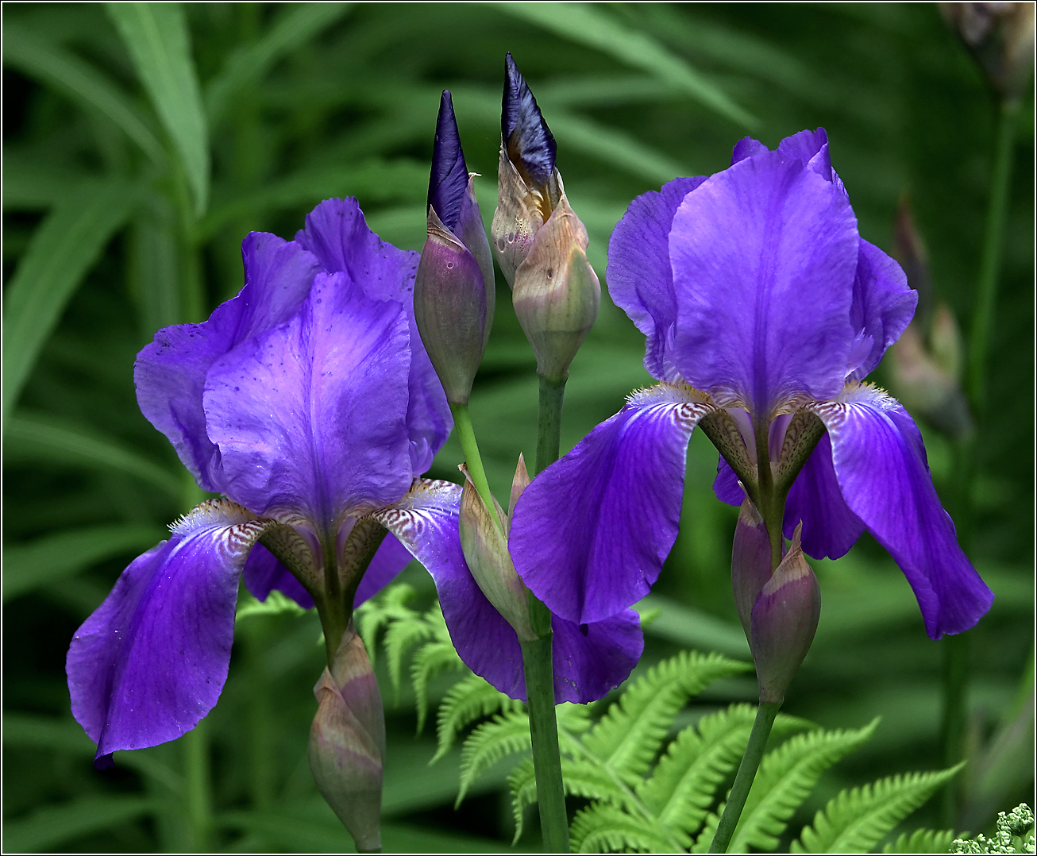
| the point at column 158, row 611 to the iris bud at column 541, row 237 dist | 4.5 in. |
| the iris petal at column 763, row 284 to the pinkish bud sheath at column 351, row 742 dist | 5.4 in. |
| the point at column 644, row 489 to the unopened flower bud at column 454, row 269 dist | 2.5 in. |
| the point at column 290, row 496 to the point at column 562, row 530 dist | 2.7 in. |
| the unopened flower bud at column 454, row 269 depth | 14.0 in. |
